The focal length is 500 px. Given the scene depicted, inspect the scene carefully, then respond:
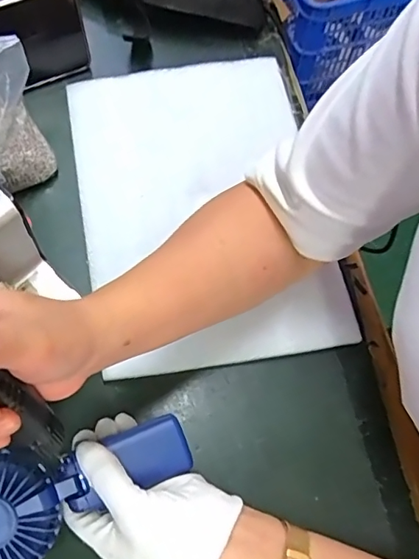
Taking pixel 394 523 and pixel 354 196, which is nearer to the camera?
pixel 354 196

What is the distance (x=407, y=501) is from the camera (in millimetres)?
385

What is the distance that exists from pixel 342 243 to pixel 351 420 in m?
0.15

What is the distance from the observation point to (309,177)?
345mm

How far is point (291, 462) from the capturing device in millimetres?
392

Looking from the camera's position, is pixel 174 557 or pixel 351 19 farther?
pixel 351 19

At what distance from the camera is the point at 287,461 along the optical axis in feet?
1.29

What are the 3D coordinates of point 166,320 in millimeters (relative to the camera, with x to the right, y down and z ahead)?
(-28, 28, 325)

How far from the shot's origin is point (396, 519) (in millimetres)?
378

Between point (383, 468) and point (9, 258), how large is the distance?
324 mm

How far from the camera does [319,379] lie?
0.43 m

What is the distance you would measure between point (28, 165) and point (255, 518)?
0.36m

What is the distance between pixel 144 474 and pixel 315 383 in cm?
16.5

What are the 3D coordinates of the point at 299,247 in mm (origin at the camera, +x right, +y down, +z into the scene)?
(66, -22, 391)

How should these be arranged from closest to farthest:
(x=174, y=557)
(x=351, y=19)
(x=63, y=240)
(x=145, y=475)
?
(x=174, y=557) → (x=145, y=475) → (x=63, y=240) → (x=351, y=19)

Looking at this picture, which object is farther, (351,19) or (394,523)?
(351,19)

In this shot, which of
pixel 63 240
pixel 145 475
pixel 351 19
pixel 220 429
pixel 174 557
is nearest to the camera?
pixel 174 557

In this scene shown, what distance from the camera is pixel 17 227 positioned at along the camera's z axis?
0.33 metres

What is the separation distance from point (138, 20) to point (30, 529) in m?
0.53

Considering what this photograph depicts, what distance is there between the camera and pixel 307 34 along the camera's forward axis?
126.7 centimetres

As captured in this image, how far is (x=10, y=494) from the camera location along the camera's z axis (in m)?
0.31

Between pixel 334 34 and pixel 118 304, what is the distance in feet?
3.90

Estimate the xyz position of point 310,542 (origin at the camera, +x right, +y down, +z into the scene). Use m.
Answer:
(0.067, 0.175, 0.322)
